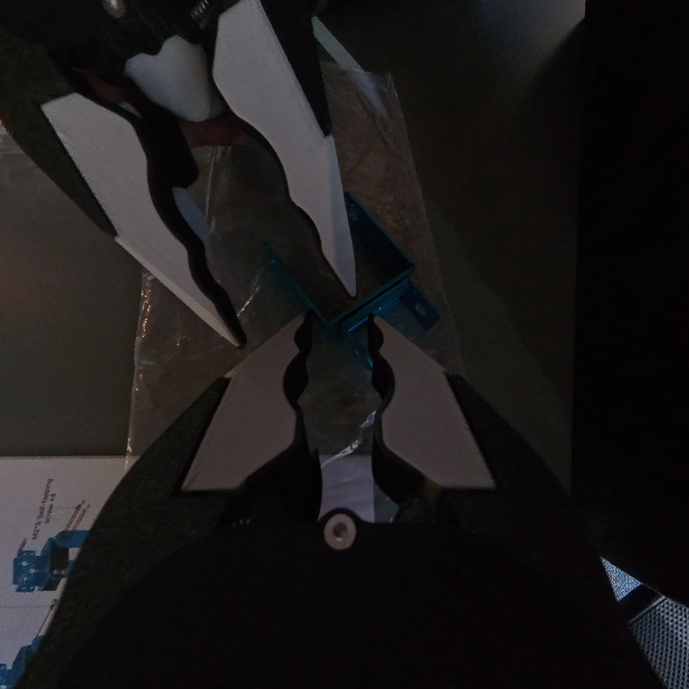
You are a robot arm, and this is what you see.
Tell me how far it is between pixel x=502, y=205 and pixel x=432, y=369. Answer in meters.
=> Around 0.152 meters
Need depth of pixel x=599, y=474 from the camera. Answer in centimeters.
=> Around 14.4 centimeters
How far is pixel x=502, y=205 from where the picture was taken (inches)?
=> Around 7.4 inches
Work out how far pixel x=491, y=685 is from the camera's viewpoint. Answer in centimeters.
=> Around 3.7 centimeters
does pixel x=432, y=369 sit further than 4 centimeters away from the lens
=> Yes
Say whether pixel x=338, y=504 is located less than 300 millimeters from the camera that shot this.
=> Yes
